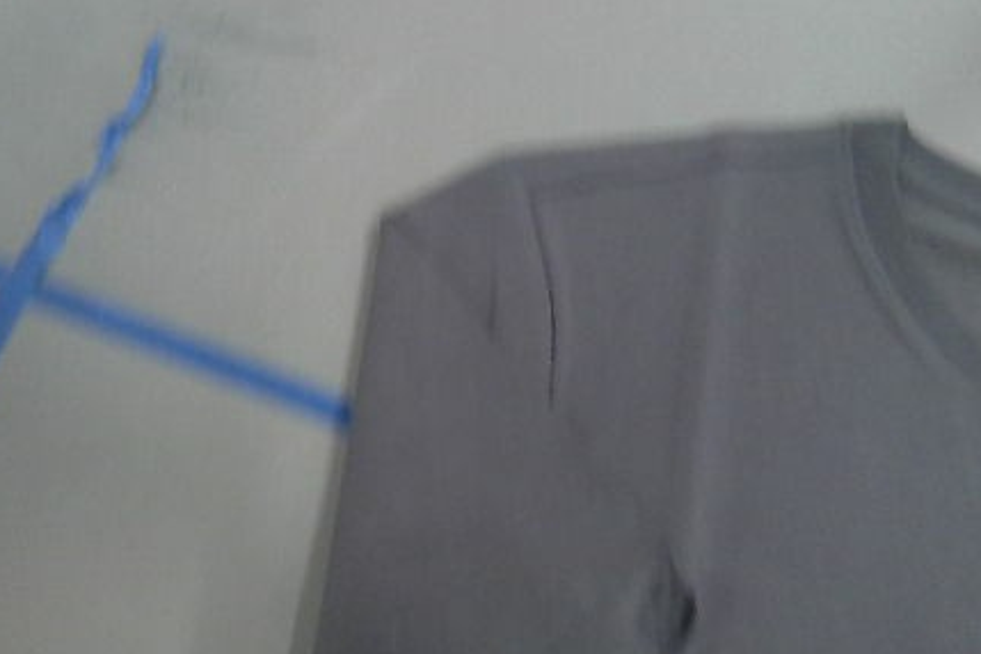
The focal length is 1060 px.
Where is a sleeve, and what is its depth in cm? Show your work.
Location: (501, 600)
Edge pixels: (335, 542), (685, 600)
Span in the image = sqrt((685 - 335)^2 + (600 - 542)^2) = 355 px
Physical span: about 10.7 cm
Distance = focal length * physical span / span in the image = 1060 * 10.7 / 355 = 31.9 cm
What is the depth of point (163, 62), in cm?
36.4
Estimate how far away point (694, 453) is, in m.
0.339
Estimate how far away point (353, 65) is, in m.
0.375
